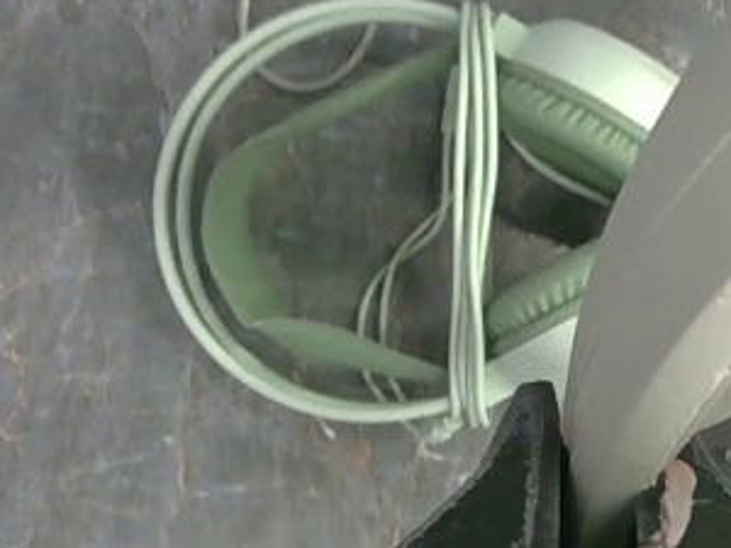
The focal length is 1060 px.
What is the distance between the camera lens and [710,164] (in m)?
0.091

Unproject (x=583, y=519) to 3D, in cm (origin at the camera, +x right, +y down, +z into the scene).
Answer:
(2.0, 2.2, 9.4)

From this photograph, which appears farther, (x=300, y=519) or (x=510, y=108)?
(x=300, y=519)

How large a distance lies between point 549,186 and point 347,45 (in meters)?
0.110

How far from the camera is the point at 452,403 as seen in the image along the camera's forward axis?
0.418 m

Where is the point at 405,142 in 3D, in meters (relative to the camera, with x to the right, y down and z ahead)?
(0.020, -0.059, 0.480)

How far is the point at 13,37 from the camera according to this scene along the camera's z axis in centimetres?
48.4

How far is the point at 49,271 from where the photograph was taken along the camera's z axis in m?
0.474

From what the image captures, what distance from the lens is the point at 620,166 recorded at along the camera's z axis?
1.278 feet

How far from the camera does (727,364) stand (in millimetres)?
88

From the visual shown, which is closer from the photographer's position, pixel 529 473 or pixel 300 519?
pixel 529 473

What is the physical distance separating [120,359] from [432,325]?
129 millimetres

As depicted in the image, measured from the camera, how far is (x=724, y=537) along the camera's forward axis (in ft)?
0.282

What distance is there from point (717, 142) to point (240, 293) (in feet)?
1.167

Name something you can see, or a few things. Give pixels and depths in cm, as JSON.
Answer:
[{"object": "mint-green headset", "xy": [300, 203], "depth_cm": 47.7}]

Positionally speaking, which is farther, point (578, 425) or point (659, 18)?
point (659, 18)

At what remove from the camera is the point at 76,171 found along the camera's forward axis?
478 millimetres

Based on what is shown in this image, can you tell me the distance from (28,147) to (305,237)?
118 millimetres
